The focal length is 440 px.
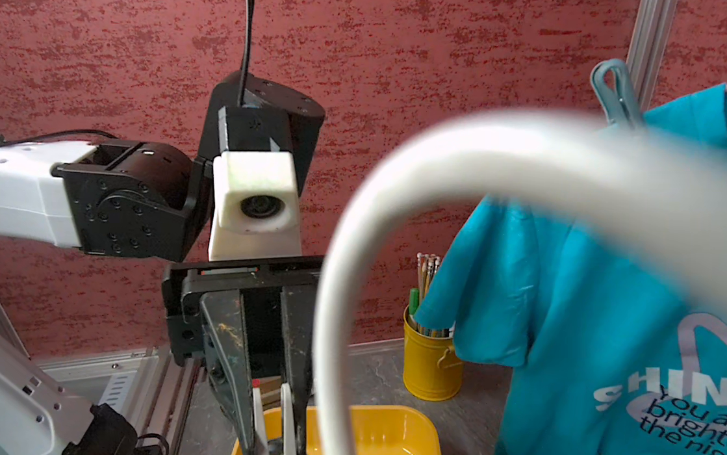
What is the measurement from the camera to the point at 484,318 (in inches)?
15.28

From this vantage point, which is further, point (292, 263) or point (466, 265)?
point (466, 265)

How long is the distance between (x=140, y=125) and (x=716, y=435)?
0.728 meters

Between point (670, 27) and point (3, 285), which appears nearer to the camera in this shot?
point (670, 27)

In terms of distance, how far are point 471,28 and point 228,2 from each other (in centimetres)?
31.7

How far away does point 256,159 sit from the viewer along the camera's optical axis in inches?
7.55

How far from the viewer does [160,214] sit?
293 mm

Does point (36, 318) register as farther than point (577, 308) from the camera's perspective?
Yes

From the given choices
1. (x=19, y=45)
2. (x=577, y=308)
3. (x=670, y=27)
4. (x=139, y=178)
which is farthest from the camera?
(x=670, y=27)

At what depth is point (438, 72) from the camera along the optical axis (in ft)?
2.109

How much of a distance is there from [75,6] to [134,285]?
14.35 inches

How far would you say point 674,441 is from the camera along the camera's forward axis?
15.29 inches

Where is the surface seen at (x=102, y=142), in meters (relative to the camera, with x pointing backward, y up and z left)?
(-0.317, 0.053, 0.181)

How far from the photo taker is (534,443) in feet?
1.431

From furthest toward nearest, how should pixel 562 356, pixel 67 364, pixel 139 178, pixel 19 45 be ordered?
pixel 67 364 → pixel 19 45 → pixel 562 356 → pixel 139 178

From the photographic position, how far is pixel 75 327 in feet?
2.383

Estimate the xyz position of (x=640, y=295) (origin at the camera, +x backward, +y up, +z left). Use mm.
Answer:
(-331, -50, -215)

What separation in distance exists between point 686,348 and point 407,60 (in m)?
0.463

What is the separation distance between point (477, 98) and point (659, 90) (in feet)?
0.862

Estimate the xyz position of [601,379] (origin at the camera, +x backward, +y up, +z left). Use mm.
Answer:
(-375, -127, -213)

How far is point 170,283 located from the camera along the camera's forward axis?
23.4cm

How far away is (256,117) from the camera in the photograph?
0.672 feet

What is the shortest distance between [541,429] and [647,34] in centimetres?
53.2
